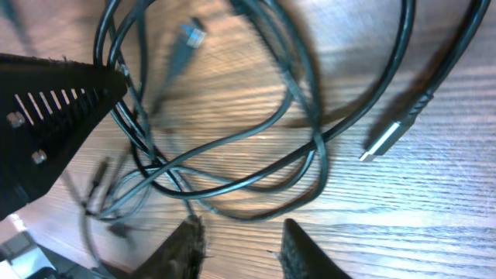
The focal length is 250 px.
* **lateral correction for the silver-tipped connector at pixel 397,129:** Right
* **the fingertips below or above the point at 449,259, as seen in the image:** Above
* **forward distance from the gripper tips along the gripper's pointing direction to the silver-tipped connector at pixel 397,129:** 1.5 inches
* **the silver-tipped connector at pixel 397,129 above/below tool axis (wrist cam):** Up by 1.0 inches
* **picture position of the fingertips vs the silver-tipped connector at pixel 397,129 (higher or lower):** Lower
